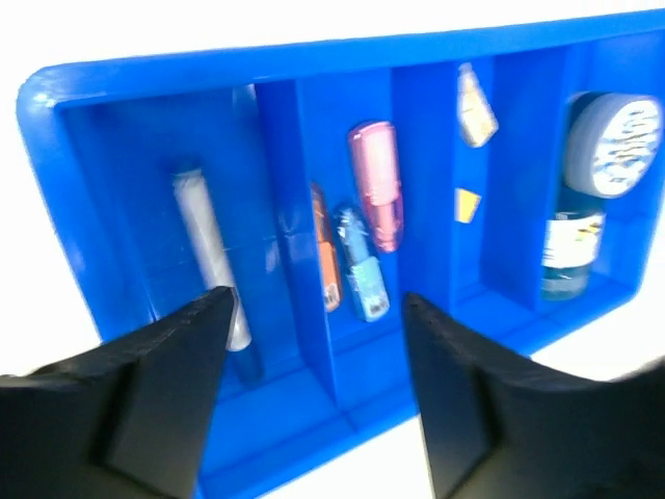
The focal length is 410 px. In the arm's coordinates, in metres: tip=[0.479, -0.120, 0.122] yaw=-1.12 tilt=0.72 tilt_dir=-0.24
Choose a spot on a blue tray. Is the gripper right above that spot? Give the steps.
Blue tray: pixel (107, 125)
Where the gripper would land: (238, 229)
Offset right in the image ≈ -0.056 m
Offset up in the image ≈ 0.058 m
Image right, in the arm's axes = (cos(yaw), sin(yaw)) = (cos(-1.12), sin(-1.12)) = (0.436, -0.900)
Image up, in the arm's axes = (-sin(yaw), cos(yaw)) = (0.900, 0.436)
Move = offset right · image right + offset up · image up = -0.056 · (0.436, -0.900) + 0.058 · (0.900, 0.436) = (0.028, 0.076) m
New position = tip + move = (0.479, -0.120) + (0.028, 0.076) = (0.507, -0.044) m
Length of the move = √(0.028² + 0.076²) = 0.081 m
Lined up (within 0.02 m)? 0.081 ≥ 0.02, so no
